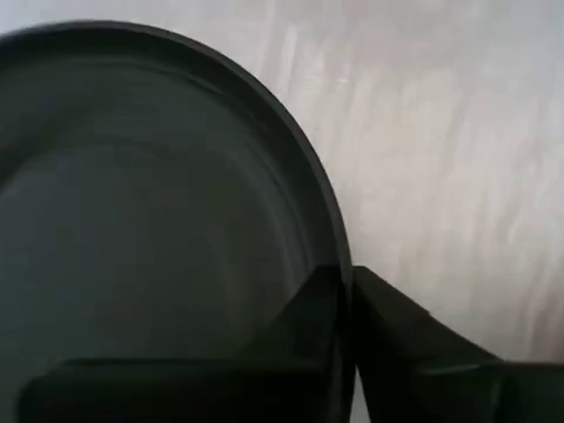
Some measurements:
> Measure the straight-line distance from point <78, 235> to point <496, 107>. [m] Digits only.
0.155
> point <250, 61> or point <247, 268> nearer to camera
point <247, 268>
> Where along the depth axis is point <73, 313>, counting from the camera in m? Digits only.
0.136
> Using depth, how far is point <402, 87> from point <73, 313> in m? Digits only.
0.141
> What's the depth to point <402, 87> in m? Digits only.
0.135
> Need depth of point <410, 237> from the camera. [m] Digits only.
0.123
